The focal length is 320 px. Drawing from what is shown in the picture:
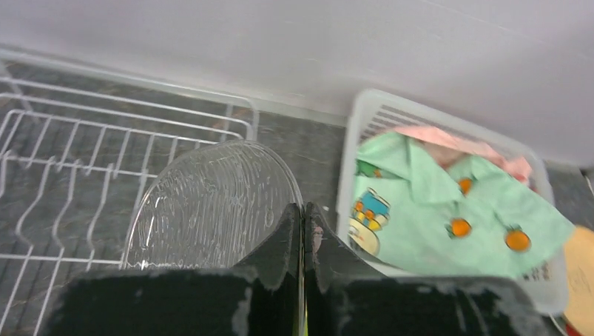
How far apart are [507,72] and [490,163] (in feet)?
0.47

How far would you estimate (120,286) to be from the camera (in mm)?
33

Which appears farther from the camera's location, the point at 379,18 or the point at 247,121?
the point at 247,121

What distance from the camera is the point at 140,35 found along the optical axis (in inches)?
17.05

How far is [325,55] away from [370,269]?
0.42 metres

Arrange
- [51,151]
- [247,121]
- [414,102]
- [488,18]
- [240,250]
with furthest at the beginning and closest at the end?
[247,121] > [414,102] > [51,151] > [488,18] > [240,250]

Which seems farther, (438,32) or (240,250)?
(438,32)

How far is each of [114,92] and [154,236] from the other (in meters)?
0.38

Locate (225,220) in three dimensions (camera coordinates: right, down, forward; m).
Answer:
(-0.039, 0.029, 0.176)

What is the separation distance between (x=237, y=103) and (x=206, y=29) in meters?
0.13

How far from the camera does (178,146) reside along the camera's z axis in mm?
463

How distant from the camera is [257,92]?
20.70 inches

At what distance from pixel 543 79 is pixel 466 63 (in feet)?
0.44

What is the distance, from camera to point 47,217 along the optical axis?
1.270ft

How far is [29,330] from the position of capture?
13.51 inches

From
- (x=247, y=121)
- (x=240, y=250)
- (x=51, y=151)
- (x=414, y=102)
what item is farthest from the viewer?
(x=247, y=121)

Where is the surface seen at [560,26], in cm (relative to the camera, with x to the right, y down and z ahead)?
(32.6, -17.5, 38.3)

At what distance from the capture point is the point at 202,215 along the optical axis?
17.9 centimetres

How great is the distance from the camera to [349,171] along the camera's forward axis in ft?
1.32

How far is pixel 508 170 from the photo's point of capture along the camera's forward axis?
51.3 centimetres

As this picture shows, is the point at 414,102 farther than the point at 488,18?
Yes

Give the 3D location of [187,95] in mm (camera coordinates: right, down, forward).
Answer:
(-168, -112, 497)

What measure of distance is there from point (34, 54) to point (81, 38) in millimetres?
73
